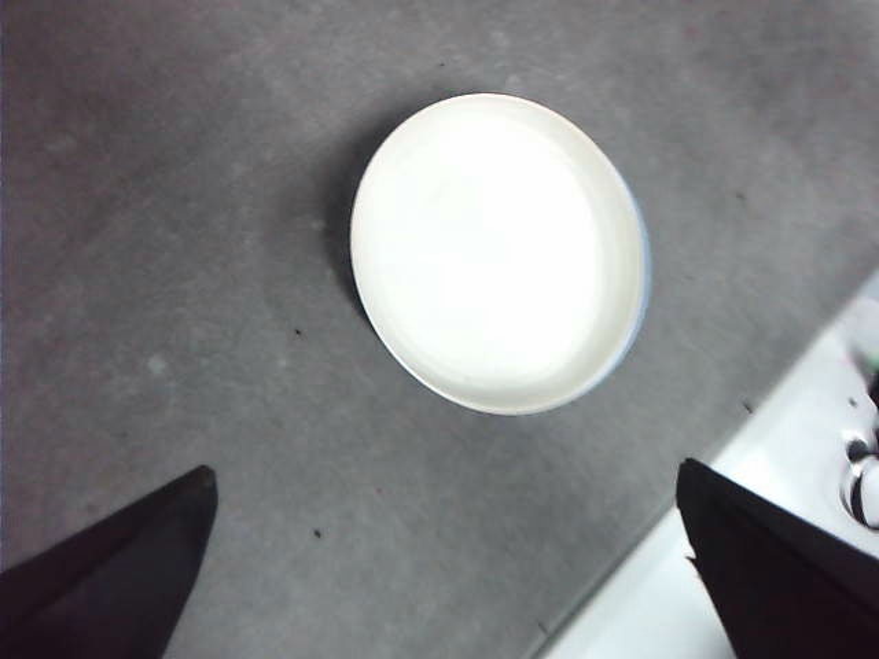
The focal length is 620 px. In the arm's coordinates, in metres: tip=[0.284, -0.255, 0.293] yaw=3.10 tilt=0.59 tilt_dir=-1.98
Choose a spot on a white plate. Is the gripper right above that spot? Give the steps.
White plate: pixel (499, 243)
Going straight down, the gripper lands at: (348, 461)
Offset right in the picture ≈ 0.093 m
Offset up in the picture ≈ 0.141 m
Picture right, in the arm's axes = (cos(yaw), sin(yaw)) = (cos(3.10), sin(3.10)) = (-0.999, 0.042)
Picture up, in the arm's axes = (-sin(yaw), cos(yaw)) = (-0.042, -0.999)
Move = offset right · picture right + offset up · picture up = 0.093 · (-0.999, 0.042) + 0.141 · (-0.042, -0.999) = (-0.099, -0.137) m
New position = tip + move = (0.284, -0.255) + (-0.099, -0.137) = (0.185, -0.392) m
Distance to move = √((-0.099)² + (-0.137)²) = 0.169 m
Lined up (within 0.02 m)? 0.169 ≥ 0.02, so no
